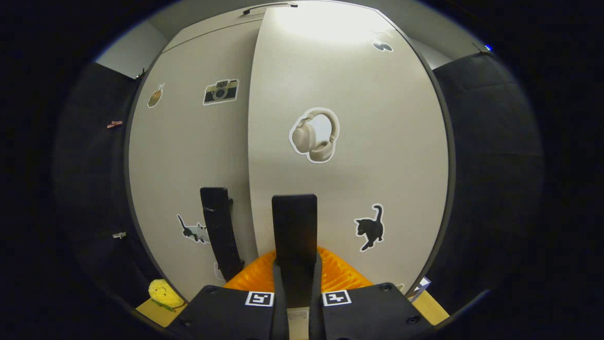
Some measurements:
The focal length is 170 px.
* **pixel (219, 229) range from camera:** 14.3cm
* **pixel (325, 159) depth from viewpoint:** 12.4cm
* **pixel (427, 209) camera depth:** 13.5cm
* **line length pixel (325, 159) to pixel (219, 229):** 12.8cm
